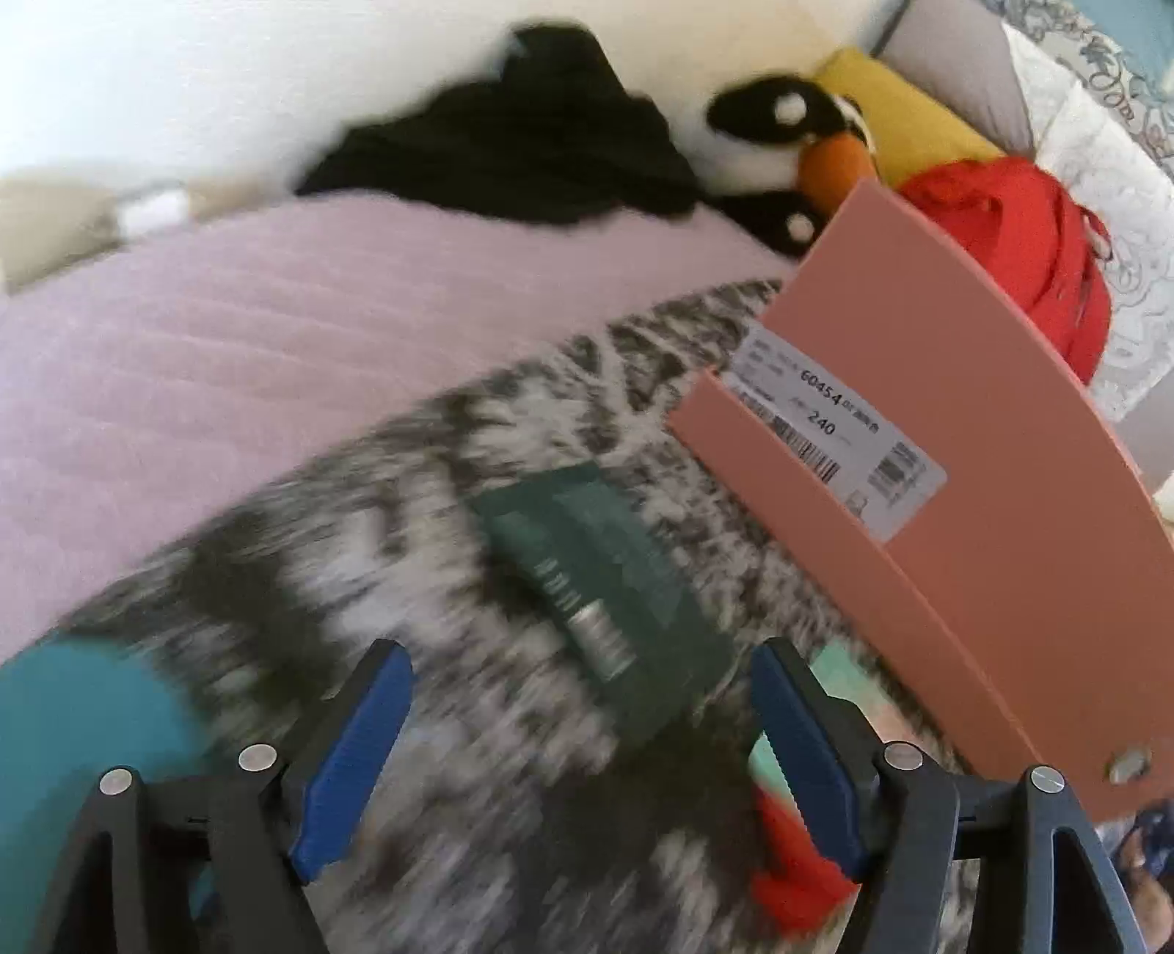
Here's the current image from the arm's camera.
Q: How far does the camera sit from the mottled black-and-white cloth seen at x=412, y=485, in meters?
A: It's roughly 0.158m from the lens.
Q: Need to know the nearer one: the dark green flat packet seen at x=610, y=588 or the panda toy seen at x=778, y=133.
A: Looks like the dark green flat packet.
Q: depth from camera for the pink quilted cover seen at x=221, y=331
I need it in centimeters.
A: 16.8cm, roughly.
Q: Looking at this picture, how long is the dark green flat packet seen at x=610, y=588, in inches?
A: It's 3.5in long.
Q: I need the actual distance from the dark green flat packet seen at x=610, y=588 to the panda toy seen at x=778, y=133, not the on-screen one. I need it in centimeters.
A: About 47.4cm apart.
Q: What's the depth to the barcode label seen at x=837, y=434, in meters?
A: 0.180m.
